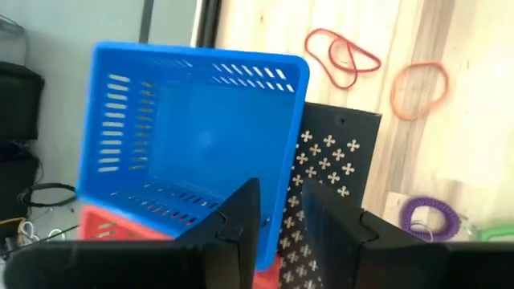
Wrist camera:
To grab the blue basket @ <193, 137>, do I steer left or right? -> Left.
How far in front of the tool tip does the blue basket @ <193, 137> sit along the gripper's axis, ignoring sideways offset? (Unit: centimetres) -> Roughly 10.9 centimeters.
